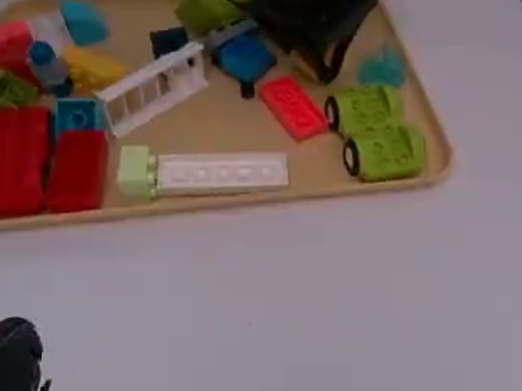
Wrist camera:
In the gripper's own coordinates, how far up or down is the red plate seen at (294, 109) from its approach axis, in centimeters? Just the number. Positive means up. -11.1
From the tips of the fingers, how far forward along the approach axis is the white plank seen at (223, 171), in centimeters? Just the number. 29.9
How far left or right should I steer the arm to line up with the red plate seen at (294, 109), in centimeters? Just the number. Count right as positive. -1.4
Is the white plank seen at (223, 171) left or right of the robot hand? left
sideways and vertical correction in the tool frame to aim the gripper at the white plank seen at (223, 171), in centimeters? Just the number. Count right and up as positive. -6.5, -13.2
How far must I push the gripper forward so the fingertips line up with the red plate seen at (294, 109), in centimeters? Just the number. 36.7
